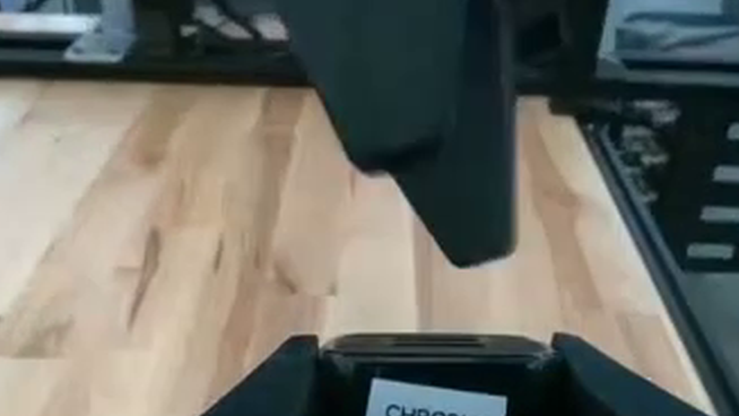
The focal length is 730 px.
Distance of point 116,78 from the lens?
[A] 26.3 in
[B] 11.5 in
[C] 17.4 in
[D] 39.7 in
[A] 26.3 in
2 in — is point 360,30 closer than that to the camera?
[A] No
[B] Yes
[A] No
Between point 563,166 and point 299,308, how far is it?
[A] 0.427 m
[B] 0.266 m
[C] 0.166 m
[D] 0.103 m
[B] 0.266 m
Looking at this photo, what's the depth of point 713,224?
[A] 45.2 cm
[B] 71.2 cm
[B] 71.2 cm
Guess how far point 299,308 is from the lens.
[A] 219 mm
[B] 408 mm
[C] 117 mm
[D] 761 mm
[B] 408 mm
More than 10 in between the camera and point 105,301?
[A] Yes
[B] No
[A] Yes
